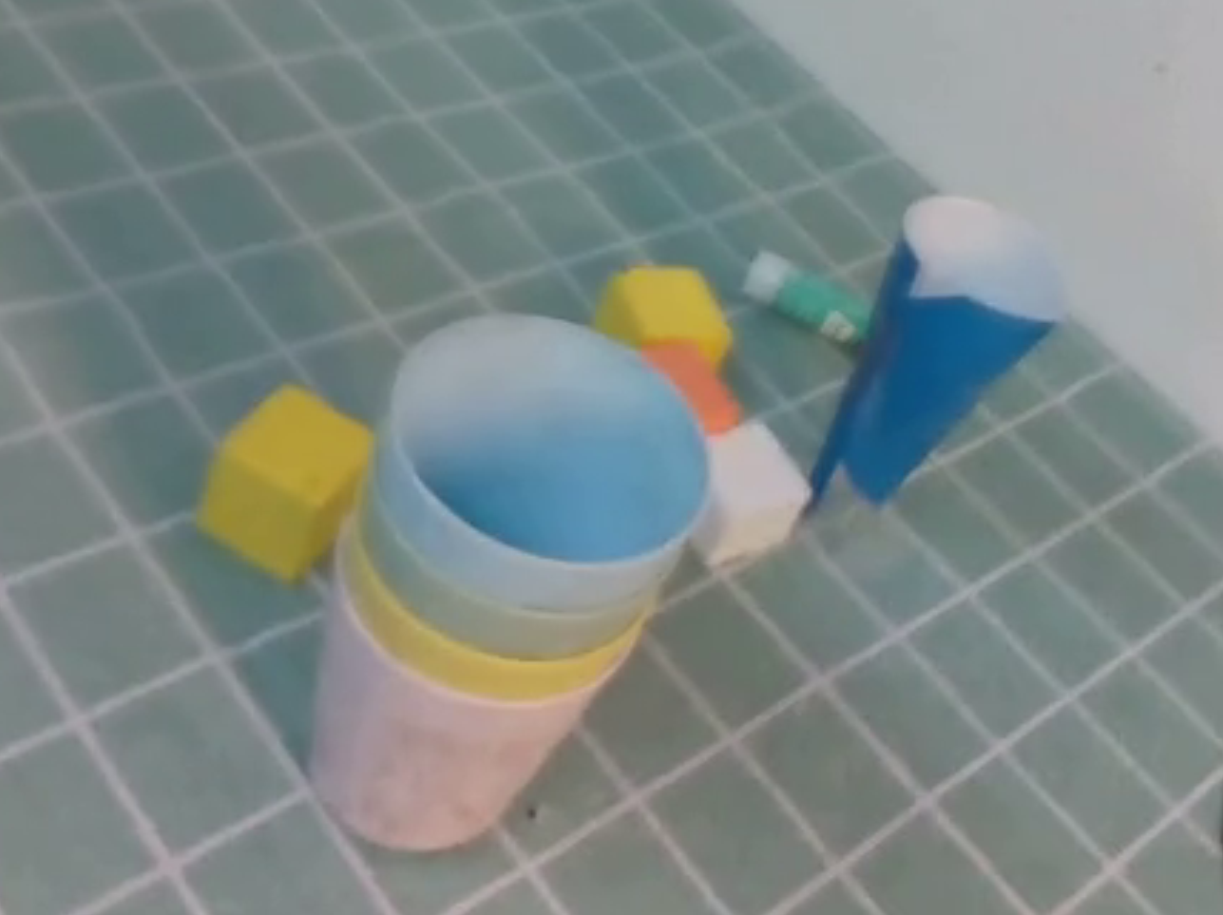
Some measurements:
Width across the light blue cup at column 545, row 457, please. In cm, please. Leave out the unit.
7.2
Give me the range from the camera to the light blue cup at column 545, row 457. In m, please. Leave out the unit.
0.415
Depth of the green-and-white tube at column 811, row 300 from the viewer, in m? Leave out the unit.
0.626
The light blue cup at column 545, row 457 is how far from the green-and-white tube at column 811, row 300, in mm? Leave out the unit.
229
